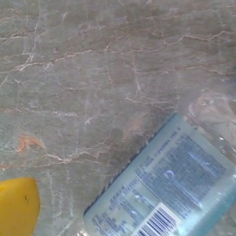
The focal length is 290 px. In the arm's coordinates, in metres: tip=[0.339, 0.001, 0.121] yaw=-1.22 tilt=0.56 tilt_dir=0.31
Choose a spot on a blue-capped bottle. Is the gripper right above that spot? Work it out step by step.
Blue-capped bottle: at (192, 179)
Spot straight below the gripper: (160, 164)
Offset right in the image ≈ 0.015 m
Offset up in the image ≈ -0.008 m
Image right, in the arm's axes = (cos(yaw), sin(yaw)) = (cos(-1.22), sin(-1.22)) = (0.344, -0.939)
Image up, in the arm's axes = (-sin(yaw), cos(yaw)) = (0.939, 0.344)
Move = offset right * image right + offset up * image up = 0.015 * (0.344, -0.939) + (-0.008) * (0.939, 0.344) = (-0.002, -0.017) m
New position = tip + move = (0.339, 0.001) + (-0.002, -0.017) = (0.337, -0.016) m
Length of the move = sqrt((-0.002)^2 + (-0.017)^2) = 0.017 m
Lined up (within 0.02 m)? 0.017 < 0.02, so yes
